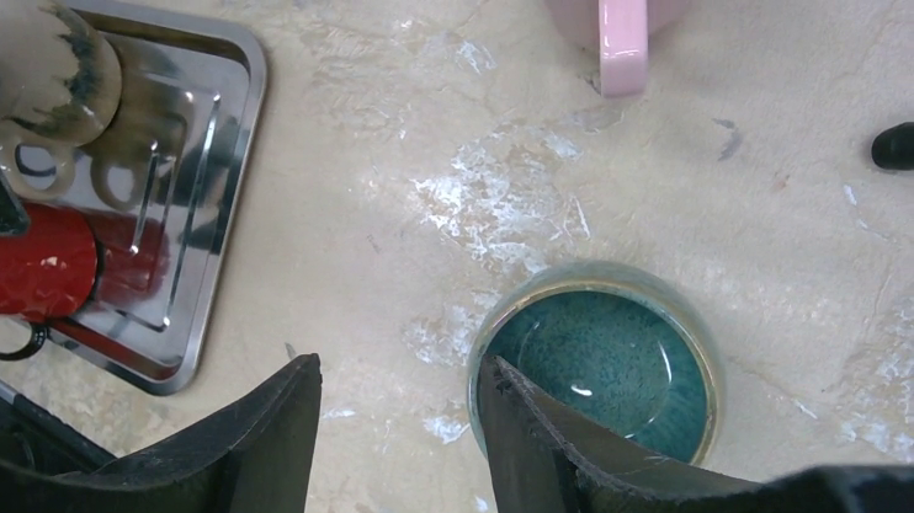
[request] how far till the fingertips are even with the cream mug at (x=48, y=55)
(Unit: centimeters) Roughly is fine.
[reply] 26
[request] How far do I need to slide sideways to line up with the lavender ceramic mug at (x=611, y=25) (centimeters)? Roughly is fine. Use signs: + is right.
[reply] +7
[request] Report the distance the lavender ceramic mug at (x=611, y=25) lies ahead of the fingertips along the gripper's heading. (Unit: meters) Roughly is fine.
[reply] 0.11
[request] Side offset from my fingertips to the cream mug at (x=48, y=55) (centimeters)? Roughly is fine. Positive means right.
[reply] -22
